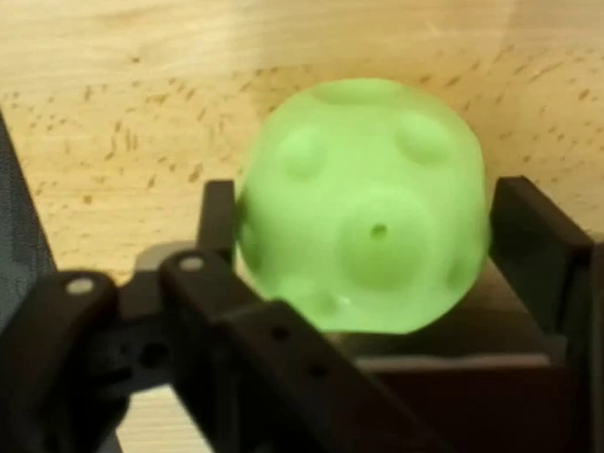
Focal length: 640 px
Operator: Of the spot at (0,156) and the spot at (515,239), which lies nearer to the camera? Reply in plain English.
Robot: The spot at (515,239) is in front.
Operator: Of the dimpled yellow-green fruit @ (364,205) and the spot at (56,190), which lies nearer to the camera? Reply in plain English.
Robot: The dimpled yellow-green fruit @ (364,205) is in front.
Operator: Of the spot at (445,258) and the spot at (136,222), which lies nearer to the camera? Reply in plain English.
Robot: The spot at (445,258) is in front.
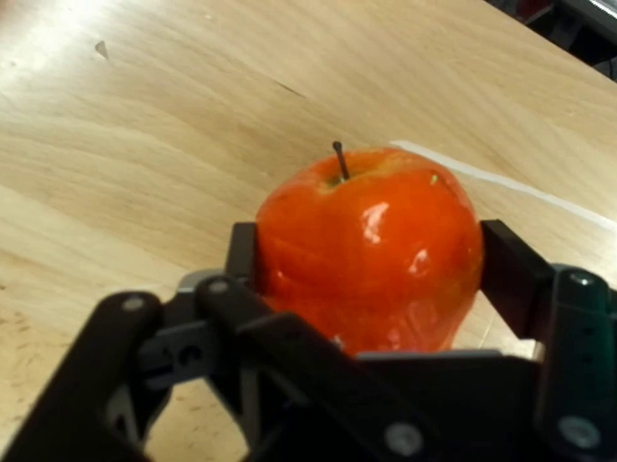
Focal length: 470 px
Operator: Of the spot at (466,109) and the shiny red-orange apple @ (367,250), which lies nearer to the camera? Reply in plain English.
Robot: The shiny red-orange apple @ (367,250) is in front.
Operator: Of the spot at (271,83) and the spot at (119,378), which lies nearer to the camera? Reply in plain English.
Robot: The spot at (119,378) is in front.
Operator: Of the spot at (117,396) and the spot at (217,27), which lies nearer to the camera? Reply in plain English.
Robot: The spot at (117,396) is in front.
